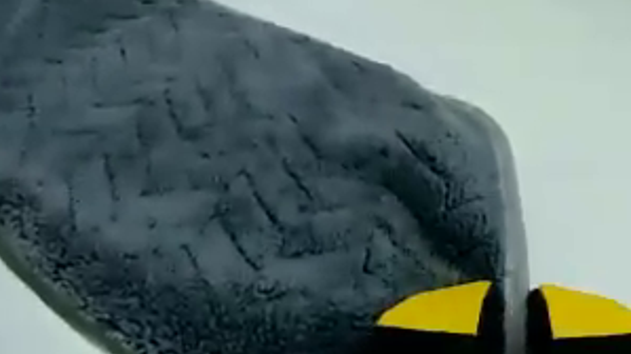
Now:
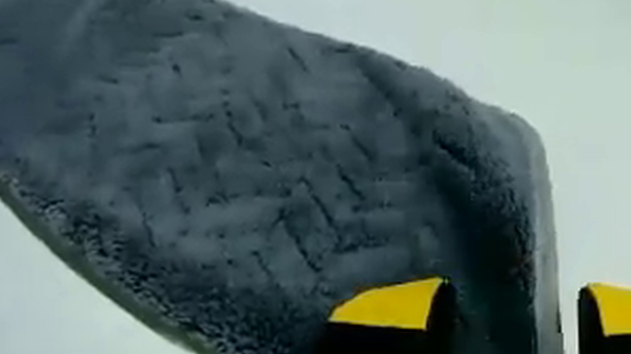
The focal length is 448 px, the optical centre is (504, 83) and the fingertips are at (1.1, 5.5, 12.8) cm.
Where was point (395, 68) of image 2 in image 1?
[352, 63]
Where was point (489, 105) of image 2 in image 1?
[453, 102]
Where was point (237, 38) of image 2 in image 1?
[190, 25]
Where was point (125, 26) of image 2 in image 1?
[79, 6]
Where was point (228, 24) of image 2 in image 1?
[183, 10]
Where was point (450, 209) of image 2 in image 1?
[407, 213]
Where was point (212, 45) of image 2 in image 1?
[163, 30]
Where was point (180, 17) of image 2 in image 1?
[132, 0]
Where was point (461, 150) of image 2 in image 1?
[419, 148]
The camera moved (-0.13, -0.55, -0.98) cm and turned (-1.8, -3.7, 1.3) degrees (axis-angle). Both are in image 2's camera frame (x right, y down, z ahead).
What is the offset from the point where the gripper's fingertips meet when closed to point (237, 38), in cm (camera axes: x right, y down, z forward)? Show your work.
Match in image 1: (190, 25)
Lens distortion: too large to triangulate
Depth by eye ~ 19.8 cm
Right of the camera ~ -13.6 cm
Down from the camera ~ -2.3 cm
Offset = (right, down, depth) - fingertips = (-13.6, -2.3, 19.8) - (1.1, 5.5, 12.8) = (-14.7, -7.8, 7.0) cm
Between the fingers? no
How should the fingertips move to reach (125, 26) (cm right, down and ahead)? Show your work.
Match in image 1: (79, 6)
Lens distortion: too large to triangulate
Depth by eye ~ 17.4 cm
Right of the camera ~ -20.3 cm
Down from the camera ~ -3.1 cm
Offset = (right, down, depth) - fingertips = (-20.3, -3.1, 17.4) - (1.1, 5.5, 12.8) = (-21.4, -8.6, 4.6) cm
Between the fingers? no
